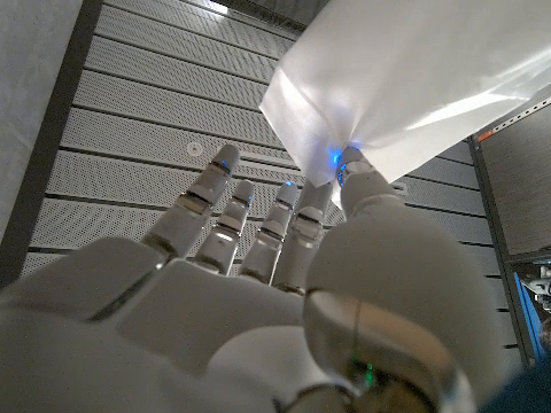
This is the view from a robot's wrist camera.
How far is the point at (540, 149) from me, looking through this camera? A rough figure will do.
It's roughly 1.8 m from the lens.
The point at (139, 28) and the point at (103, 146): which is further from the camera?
The point at (139, 28), by depth.
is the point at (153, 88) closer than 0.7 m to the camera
No
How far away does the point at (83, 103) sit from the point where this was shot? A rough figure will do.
Depth: 1.2 m.
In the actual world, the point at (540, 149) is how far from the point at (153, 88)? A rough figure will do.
I get 2.6 m.
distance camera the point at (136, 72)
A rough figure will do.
Roughly 1.3 m.
